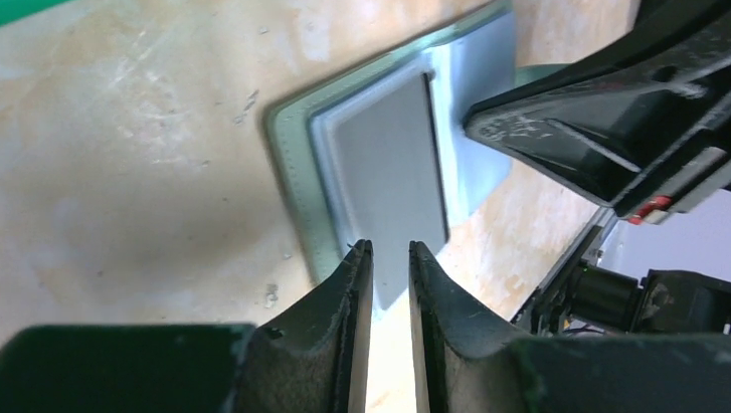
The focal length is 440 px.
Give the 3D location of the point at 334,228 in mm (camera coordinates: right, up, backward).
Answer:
(-11, -8, -164)

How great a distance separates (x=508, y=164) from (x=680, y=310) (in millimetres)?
257

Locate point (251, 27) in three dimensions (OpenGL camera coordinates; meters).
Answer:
(-0.031, 0.049, -0.119)

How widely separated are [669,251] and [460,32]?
69.0 centimetres

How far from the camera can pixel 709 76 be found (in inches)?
6.30

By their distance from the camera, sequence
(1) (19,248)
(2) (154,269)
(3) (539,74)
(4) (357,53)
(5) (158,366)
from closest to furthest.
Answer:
(5) (158,366) < (1) (19,248) < (2) (154,269) < (4) (357,53) < (3) (539,74)

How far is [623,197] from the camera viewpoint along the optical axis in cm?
19.7

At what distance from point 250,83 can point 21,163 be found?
5.6 cm

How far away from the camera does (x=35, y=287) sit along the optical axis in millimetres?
98

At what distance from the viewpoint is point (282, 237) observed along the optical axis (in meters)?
0.15

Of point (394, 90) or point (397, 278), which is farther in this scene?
point (397, 278)

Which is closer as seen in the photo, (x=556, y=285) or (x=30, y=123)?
(x=30, y=123)

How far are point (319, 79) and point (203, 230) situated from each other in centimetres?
5.9

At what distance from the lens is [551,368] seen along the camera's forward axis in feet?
0.10

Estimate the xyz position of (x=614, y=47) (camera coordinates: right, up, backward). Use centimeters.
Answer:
(10.9, 6.9, -18.1)

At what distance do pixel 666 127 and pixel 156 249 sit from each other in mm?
198

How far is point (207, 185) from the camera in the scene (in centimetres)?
12.2

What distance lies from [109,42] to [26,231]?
0.142ft

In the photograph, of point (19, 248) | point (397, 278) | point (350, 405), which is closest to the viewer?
point (350, 405)

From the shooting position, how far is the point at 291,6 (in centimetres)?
12.6

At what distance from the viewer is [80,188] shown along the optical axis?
99 millimetres

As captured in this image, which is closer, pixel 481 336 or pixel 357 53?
pixel 481 336

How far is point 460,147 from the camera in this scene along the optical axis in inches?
8.29
